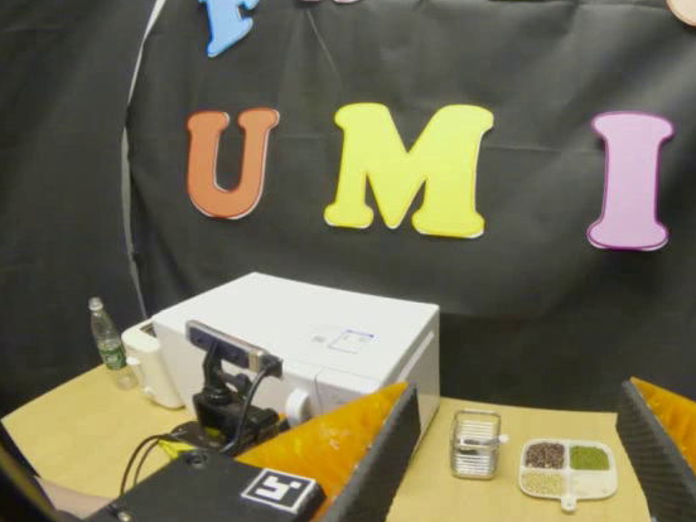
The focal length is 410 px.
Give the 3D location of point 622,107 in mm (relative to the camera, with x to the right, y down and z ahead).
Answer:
(508, -346, 590)

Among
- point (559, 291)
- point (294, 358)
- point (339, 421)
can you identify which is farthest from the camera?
point (559, 291)

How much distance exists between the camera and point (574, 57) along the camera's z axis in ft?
2.02

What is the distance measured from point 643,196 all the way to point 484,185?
1.065 ft

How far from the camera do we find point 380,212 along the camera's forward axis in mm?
879

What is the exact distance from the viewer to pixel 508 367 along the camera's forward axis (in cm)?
81.4

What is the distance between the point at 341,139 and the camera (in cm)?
88.0

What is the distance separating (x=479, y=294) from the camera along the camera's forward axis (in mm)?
806

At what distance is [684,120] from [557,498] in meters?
0.82

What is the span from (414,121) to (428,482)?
0.79 metres

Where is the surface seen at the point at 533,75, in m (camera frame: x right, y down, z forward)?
(0.347, -0.434, 0.669)

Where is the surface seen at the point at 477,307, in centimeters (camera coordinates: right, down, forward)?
(26.9, 11.3, 81.4)

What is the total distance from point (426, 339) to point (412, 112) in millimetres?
530

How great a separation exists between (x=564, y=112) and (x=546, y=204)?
8.62 inches

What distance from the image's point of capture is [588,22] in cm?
57.9

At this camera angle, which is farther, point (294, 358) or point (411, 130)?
point (411, 130)

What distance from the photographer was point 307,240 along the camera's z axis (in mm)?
964

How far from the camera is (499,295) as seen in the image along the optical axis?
0.79m

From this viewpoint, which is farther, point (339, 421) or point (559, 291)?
point (559, 291)

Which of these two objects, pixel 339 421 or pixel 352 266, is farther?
pixel 352 266

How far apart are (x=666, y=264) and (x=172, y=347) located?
3.116 ft

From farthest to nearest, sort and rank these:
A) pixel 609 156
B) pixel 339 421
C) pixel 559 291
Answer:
pixel 559 291 → pixel 609 156 → pixel 339 421

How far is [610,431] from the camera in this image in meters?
0.58
